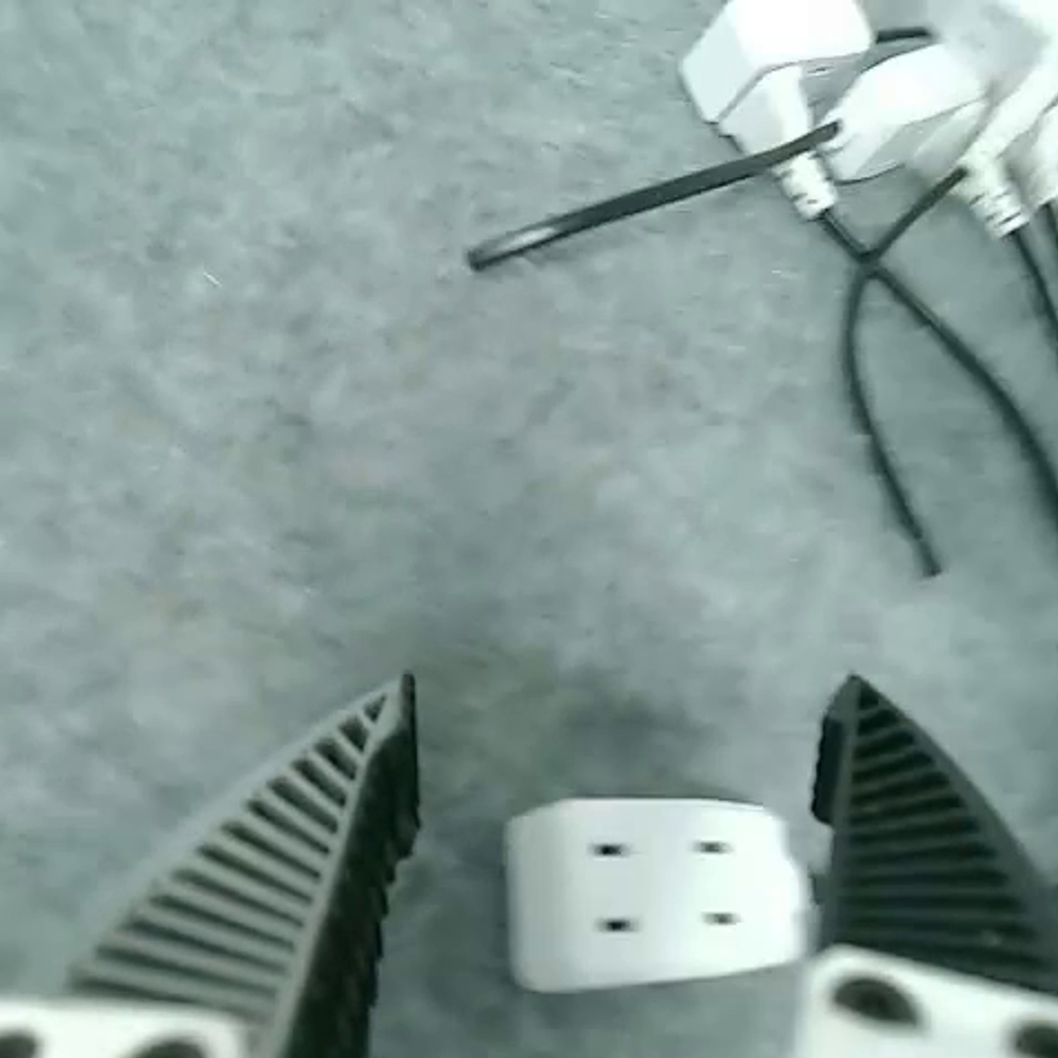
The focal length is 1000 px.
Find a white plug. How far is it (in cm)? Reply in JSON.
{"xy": [628, 888], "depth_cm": 17.0}
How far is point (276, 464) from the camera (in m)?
0.205
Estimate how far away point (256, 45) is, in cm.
25.3
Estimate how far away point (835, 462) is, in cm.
25.7
